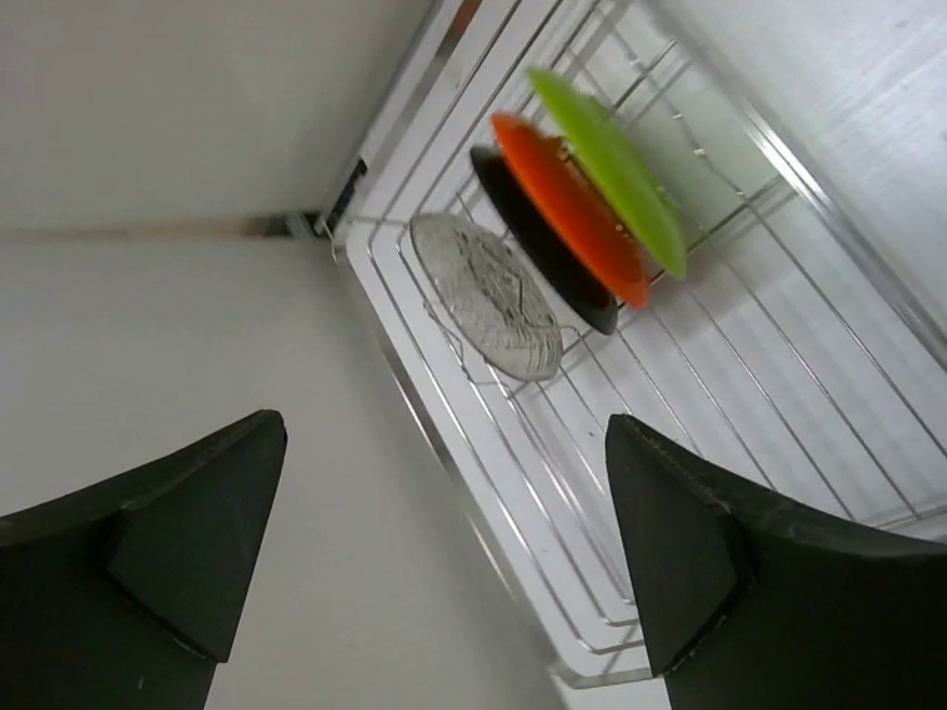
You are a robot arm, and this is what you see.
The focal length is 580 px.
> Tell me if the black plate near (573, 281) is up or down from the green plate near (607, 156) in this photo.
down
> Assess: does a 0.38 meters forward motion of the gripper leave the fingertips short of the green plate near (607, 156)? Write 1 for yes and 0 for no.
0
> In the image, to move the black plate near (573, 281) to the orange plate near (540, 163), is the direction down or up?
up
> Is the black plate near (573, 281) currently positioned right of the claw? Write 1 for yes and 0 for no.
1
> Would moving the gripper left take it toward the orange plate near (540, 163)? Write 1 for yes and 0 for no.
0
